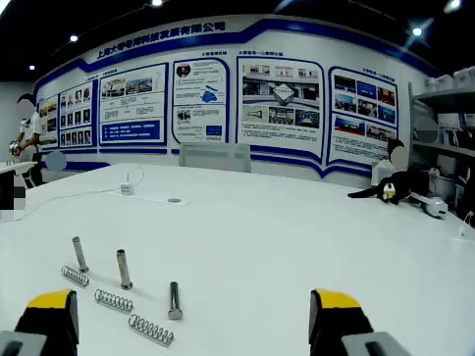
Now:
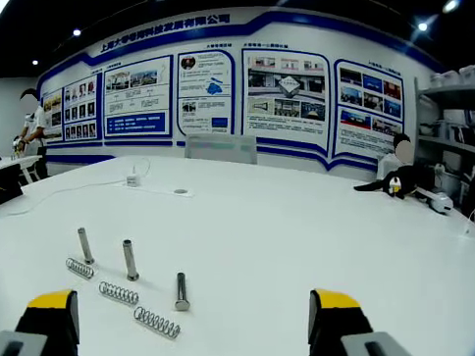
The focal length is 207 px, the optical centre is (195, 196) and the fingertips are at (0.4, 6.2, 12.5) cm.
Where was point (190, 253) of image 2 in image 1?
[184, 261]
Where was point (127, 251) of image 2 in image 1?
[120, 260]
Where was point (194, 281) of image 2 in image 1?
[187, 289]
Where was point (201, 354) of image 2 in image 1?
out of view
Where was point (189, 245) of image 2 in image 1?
[183, 254]
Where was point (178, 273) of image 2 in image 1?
[171, 282]
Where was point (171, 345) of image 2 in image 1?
[165, 352]
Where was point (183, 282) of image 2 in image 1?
[176, 291]
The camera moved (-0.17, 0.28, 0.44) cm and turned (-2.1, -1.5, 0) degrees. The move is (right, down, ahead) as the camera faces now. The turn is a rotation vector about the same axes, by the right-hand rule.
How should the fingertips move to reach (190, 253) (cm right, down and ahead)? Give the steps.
Match in image 1: (184, 261)
Lens distortion: small
Without the rotation = (184, 261) rotated by (2.1, 1.5, 0) degrees = (190, 253)
Disparity in x = 190 - 190 = 0 px, too small to triangulate
Estimated depth: about 32.1 cm
Right of the camera: about -0.7 cm
Down from the camera: about 9.0 cm
Offset = (right, down, depth) - fingertips = (-0.7, 9.0, 32.1) - (0.4, 6.2, 12.5) = (-1.1, 2.8, 19.6) cm
Is that point where the fingertips would close? no
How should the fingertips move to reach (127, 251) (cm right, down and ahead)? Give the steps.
Match in image 1: (120, 260)
Lens distortion: small
Without the rotation = (120, 260) rotated by (2.1, 1.5, 0) degrees = (127, 251)
Disparity in x = 127 - 127 = 0 px, too small to triangulate
Estimated depth: about 24.1 cm
Right of the camera: about -8.4 cm
Down from the camera: about 6.8 cm
Offset = (right, down, depth) - fingertips = (-8.4, 6.8, 24.1) - (0.4, 6.2, 12.5) = (-8.8, 0.6, 11.6) cm
Is that point where the fingertips would close? no
